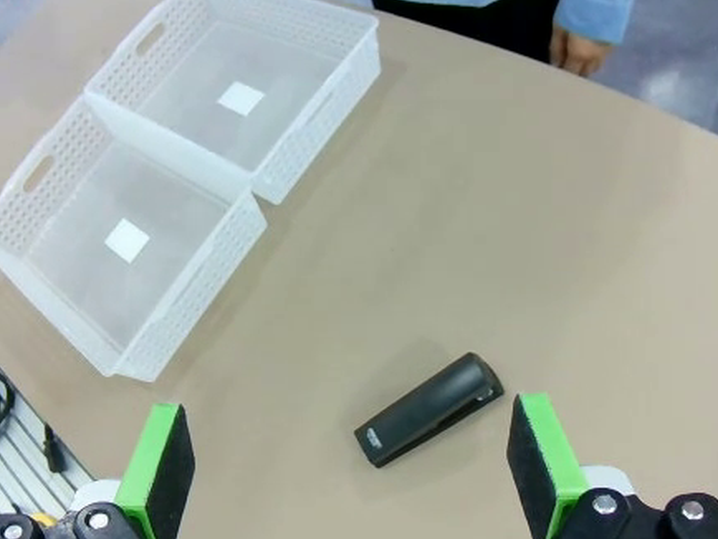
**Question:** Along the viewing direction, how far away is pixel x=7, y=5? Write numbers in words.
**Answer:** two hundred fifty-seven centimetres

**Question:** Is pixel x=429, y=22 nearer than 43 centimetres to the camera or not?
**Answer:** no

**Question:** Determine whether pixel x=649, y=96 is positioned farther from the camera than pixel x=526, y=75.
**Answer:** yes

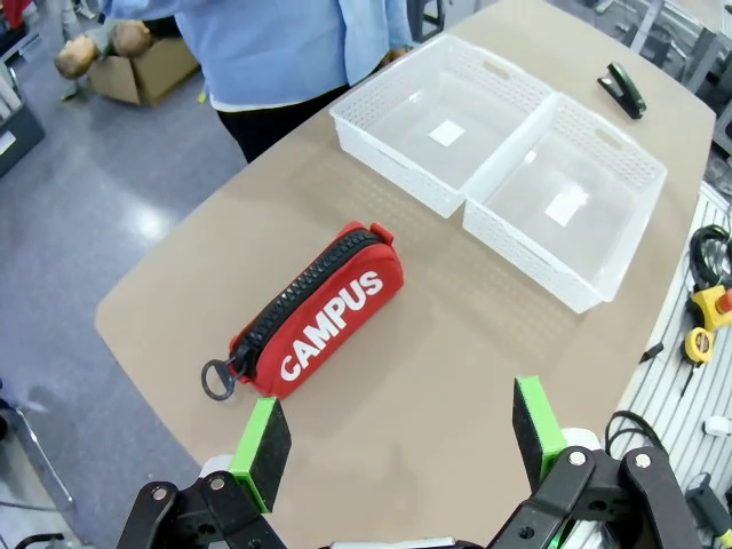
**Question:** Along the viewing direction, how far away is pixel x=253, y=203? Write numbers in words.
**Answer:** fifty-five centimetres

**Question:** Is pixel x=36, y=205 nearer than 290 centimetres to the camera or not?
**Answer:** yes

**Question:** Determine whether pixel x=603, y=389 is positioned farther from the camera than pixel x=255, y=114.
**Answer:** no

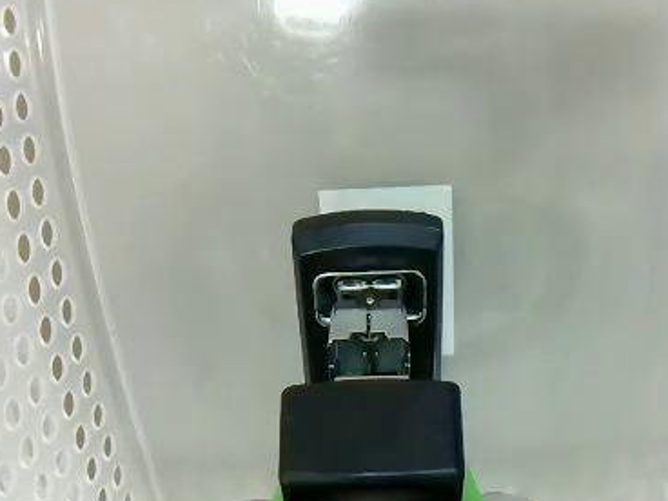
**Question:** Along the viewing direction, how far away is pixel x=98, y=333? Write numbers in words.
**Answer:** twenty centimetres

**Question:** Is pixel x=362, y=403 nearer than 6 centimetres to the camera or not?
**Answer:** no

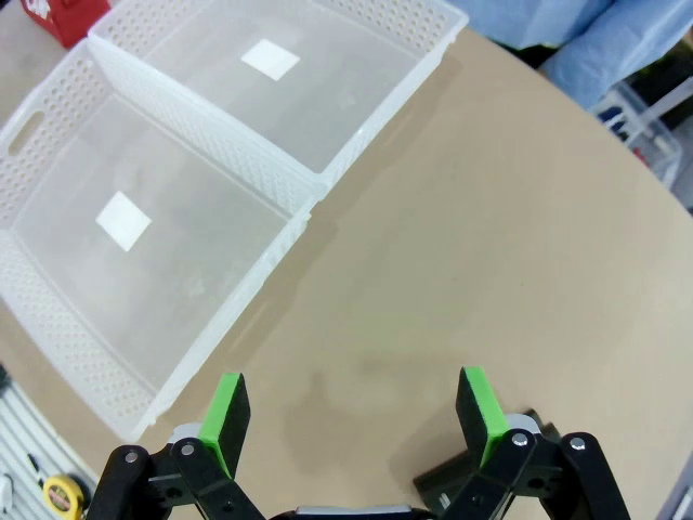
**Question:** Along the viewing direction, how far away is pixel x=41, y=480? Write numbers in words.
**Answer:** thirty-seven centimetres

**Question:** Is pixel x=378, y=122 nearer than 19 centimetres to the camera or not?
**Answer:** no

